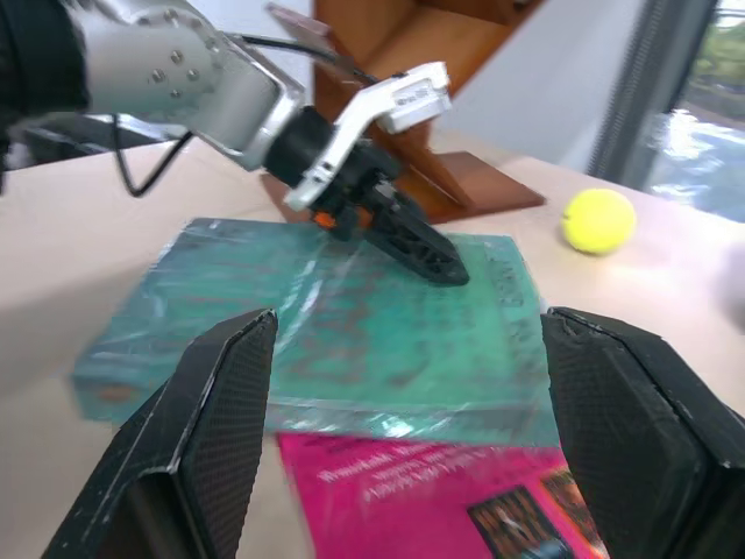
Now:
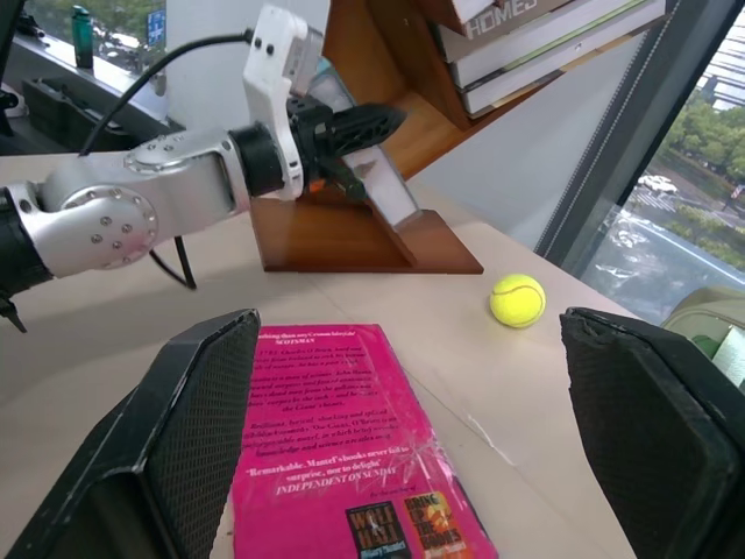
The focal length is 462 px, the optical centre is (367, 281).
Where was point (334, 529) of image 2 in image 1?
[457, 536]
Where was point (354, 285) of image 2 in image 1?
hidden
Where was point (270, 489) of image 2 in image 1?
[356, 496]
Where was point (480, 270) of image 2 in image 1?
[540, 201]
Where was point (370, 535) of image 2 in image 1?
[510, 537]
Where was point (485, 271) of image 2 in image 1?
[547, 201]
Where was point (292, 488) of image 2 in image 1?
[386, 489]
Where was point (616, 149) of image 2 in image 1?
[663, 46]
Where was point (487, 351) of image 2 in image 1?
[575, 286]
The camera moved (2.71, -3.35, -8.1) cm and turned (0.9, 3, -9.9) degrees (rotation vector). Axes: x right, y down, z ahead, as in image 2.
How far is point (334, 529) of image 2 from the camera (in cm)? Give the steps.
In image 1: (457, 536)
Lens distortion: small
Without the rotation = (457, 536) rotated by (-0.9, -3, 9.9) degrees = (387, 554)
Disparity in x = 387 - 334 = 53 px
Pixels from centre = 387 - 367 = 20 px
Depth = (focal length · move right - pixels from centre · move ahead) / disparity = (462 · 2.71 - 20 · (-8.1)) / 53 = (1252.02 - (-162)) / 53 = 1414.02 / 53 = 26.7 cm
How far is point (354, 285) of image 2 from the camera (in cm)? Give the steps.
In image 1: hidden, so can't triangulate
Estimated depth ≈ 50.9 cm
